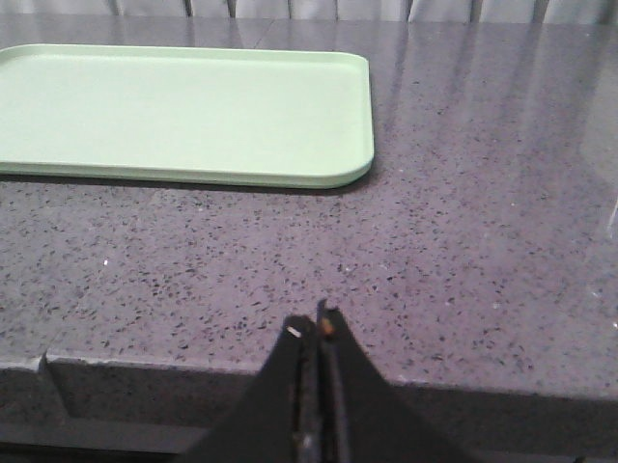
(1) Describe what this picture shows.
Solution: A dark gripper reaches in from the bottom edge over a speckled stone surface, with a flat pale green object lying towards the upper left.
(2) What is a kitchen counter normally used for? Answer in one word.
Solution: Cooking
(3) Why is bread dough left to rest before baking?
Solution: So it can rise
(4) In the hand cam, gripper up or down to aim squarely at the point seen at 184,110?
Solution: Shift up, then it points at the point seen at 184,110.
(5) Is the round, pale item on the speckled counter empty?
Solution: The pale item on the counter isn't round; it's a flat shape with straight sides and rounded corners.
